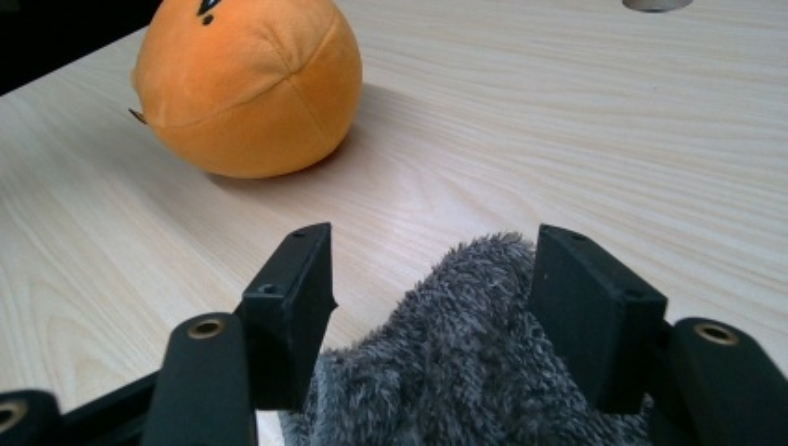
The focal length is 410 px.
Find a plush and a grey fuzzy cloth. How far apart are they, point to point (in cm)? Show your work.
Plush: at (248, 69), depth ≈ 18.6 cm
Grey fuzzy cloth: at (452, 378), depth ≈ 11.2 cm
Difference in the image plane ≈ 14.2 cm
Depth difference = 18.6 - 11.2 = 7.4 cm
Distance = sqrt(difference in the image plane^2 + depth difference^2) = sqrt(14.2^2 + 7.4^2) = 16.0 cm
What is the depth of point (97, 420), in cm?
5.5
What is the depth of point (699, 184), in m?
0.192
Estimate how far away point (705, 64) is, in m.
0.255
